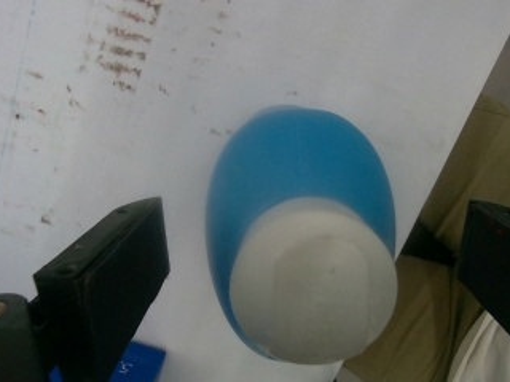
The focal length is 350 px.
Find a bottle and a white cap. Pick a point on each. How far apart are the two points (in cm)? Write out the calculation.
Bottle: pixel (302, 207), depth: about 6.8 cm
White cap: pixel (313, 279), depth: about 5.9 cm
Gap across the image: about 1.2 cm
Depth gap = 6.8 - 5.9 = 0.9 cm
Distance = sqrt(gap across the image^2 + depth gap^2) = sqrt(1.2^2 + 0.9^2) = 1.5 cm
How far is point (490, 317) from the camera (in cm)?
33.2
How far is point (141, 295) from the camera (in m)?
0.085
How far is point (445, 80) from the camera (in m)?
0.240
